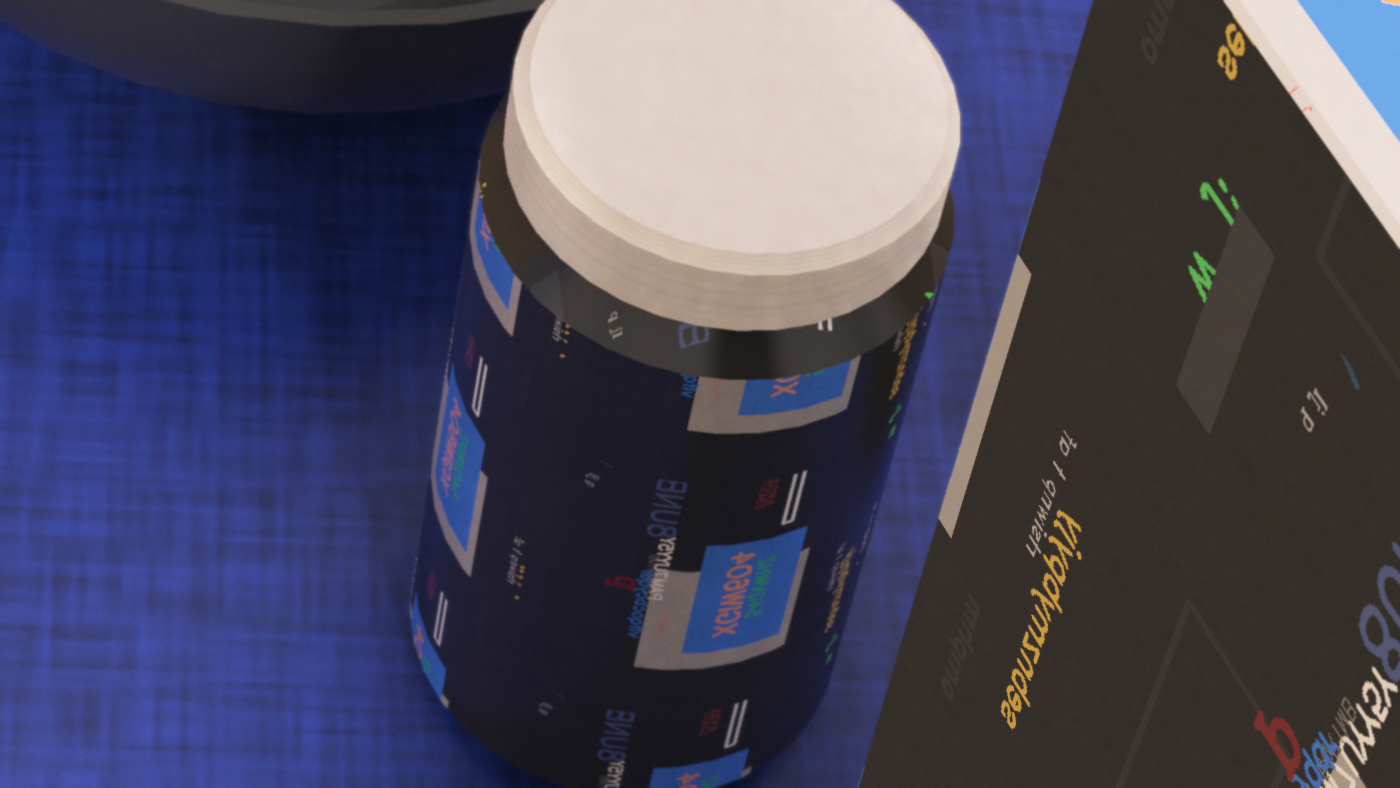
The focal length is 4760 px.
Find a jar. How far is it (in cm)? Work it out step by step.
Pixel: (679, 377)
Opposite edges: (449, 349), (902, 421)
Apparent size = √((902 - 449)² + (421 - 349)²) = 459 px
Real size ≈ 6.2 cm
Depth = focal length × real size / apparent size = 4760 × 6.2 / 459 = 64.3 cm
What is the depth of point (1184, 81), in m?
0.405
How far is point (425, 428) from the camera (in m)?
0.729
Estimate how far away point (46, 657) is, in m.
0.693
